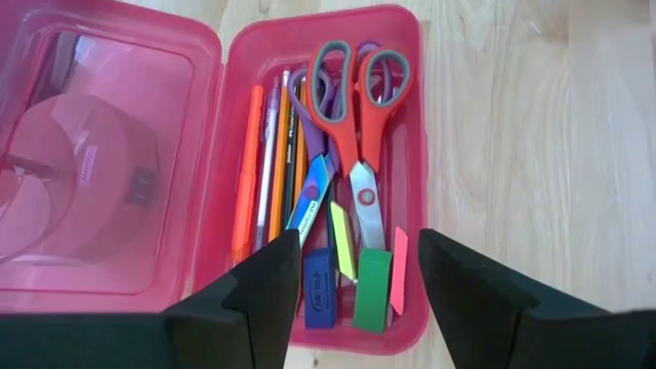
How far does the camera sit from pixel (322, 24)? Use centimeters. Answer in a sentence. Looking through the camera, pixel (322, 24) is about 23.0 cm away.
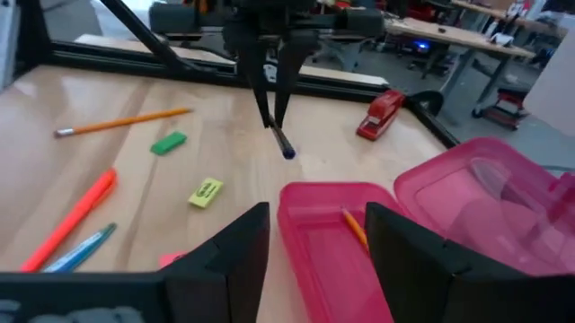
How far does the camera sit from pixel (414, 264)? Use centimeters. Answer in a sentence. Looking through the camera, pixel (414, 264) is about 7.2 cm away.
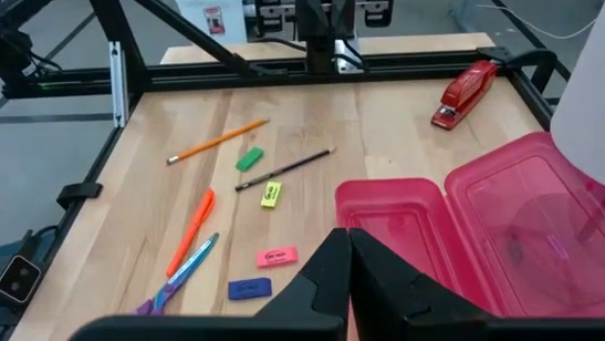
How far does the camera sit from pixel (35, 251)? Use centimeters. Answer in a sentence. Looking through the camera, pixel (35, 251) is about 45.2 cm away.
